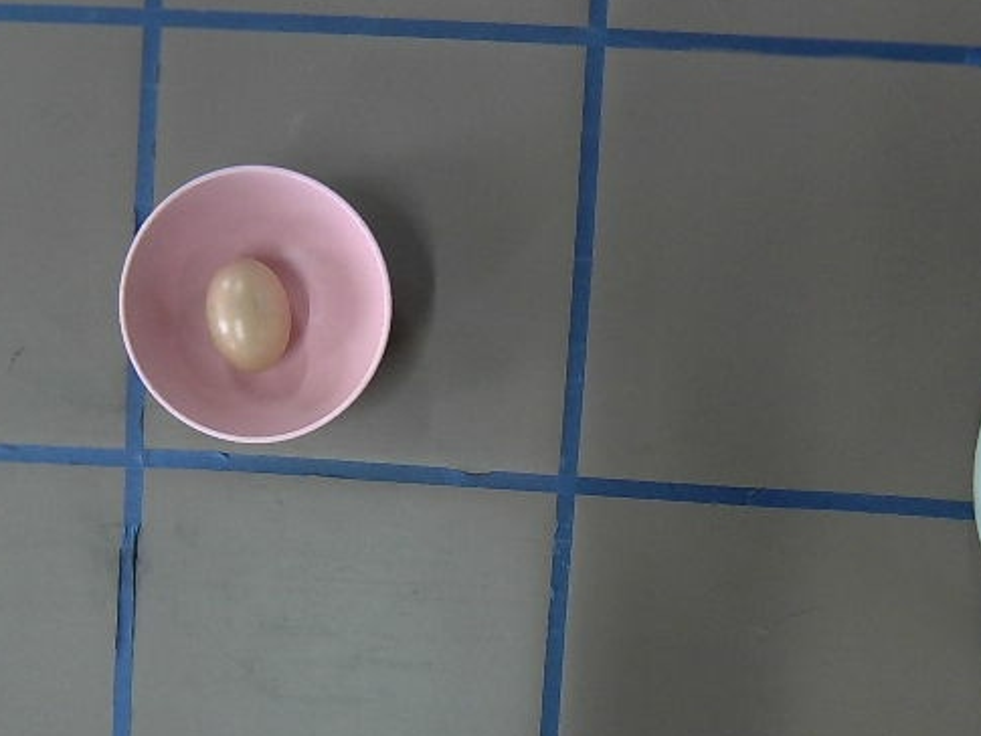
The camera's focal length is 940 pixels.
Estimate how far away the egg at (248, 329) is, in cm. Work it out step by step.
Actual span: about 5.9 cm
Opposite edges: (248, 259), (248, 371)
Apparent span = 371 - 259 = 112 px
Depth = focal length * actual span / apparent span = 940 * 5.9 / 112 = 49.5 cm
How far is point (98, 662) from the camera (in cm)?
52.9
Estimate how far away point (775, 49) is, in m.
0.495
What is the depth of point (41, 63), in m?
0.513
